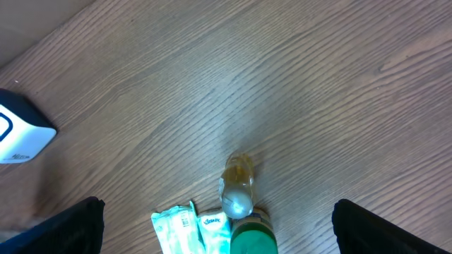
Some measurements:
The lateral correction needed for the bottle at (236,190) is to the right.
For the fingertips to be even with the bottle at (236,190), the arm must advance 11.1 centimetres.
To reach the white scanner at (27,130), the hand has to go left.
